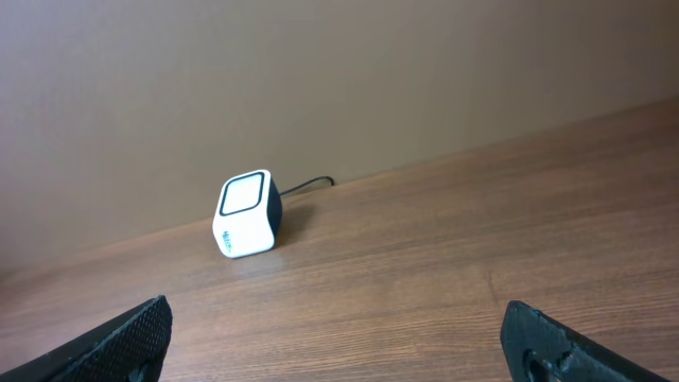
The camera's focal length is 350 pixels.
Is the surface at (645, 201) nearer the camera than the surface at (587, 30) is?
A. Yes B. No
Answer: A
Which is nearer to the camera, would you say: the surface at (63, 138) or the scanner @ (246, 215)?
A. the scanner @ (246, 215) B. the surface at (63, 138)
Answer: A
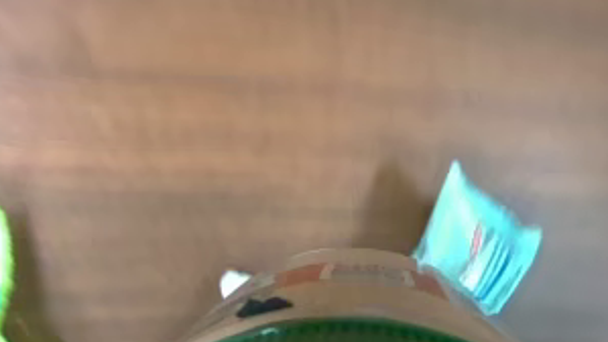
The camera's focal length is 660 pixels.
Is the surface at (529, 338) nearer the camera than the surface at (92, 153) is?
A. No B. Yes
Answer: A
Which is nearer to the camera, would you say: the surface at (582, 243) or the surface at (151, 212)?
A. the surface at (582, 243) B. the surface at (151, 212)
Answer: B
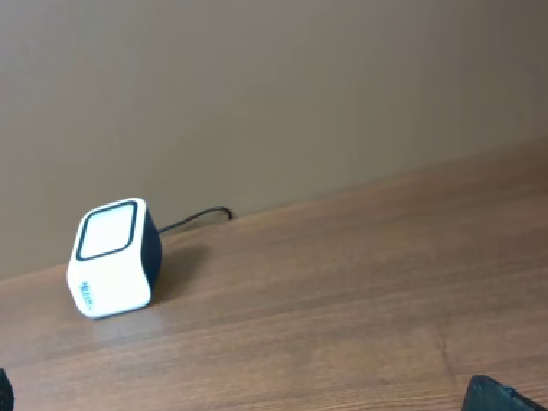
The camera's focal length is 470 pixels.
Is the scanner @ (114, 260) nearer the camera than the surface at (498, 359) is?
A. Yes B. No
Answer: B
Which is nearer to the camera, would you say: the surface at (13, 253) or the surface at (296, 274)?
A. the surface at (13, 253) B. the surface at (296, 274)
Answer: B
